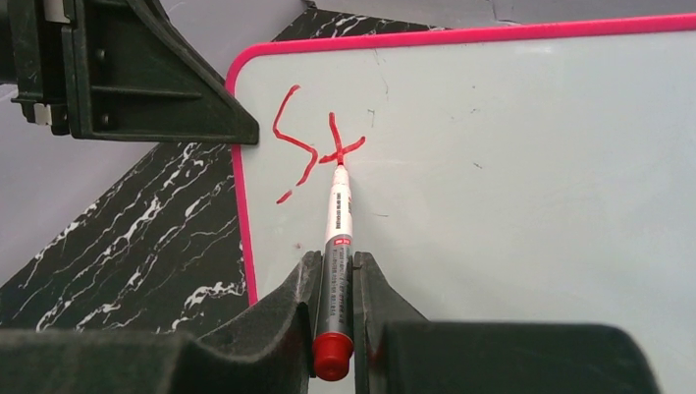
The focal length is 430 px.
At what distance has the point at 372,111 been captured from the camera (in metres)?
0.207

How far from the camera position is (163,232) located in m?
0.497

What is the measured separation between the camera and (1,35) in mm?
191

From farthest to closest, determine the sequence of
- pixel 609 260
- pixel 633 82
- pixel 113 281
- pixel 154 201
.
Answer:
pixel 154 201
pixel 113 281
pixel 609 260
pixel 633 82

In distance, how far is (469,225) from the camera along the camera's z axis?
20.5 cm

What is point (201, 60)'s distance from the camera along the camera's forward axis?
219 mm

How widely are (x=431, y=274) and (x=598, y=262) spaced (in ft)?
0.256

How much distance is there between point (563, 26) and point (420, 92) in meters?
0.063

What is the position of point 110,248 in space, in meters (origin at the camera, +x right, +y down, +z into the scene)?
(-0.278, 0.060, 0.501)

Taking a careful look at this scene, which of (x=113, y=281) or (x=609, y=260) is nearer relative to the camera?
(x=609, y=260)

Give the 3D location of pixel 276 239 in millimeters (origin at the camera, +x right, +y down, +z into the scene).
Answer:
(-41, 24, 243)

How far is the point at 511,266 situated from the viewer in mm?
204

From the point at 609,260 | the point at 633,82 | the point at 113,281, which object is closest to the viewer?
the point at 633,82

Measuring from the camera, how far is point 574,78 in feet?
0.571

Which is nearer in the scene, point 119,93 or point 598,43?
point 598,43

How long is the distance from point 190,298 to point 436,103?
338 mm

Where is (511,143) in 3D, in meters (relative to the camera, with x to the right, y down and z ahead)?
(0.074, -0.024, 0.189)

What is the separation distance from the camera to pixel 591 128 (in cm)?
17.7

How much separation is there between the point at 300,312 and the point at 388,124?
0.133m

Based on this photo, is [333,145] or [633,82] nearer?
[633,82]

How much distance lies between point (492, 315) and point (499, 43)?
0.131 m

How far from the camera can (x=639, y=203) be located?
17.9cm

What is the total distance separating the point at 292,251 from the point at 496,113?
5.11 inches
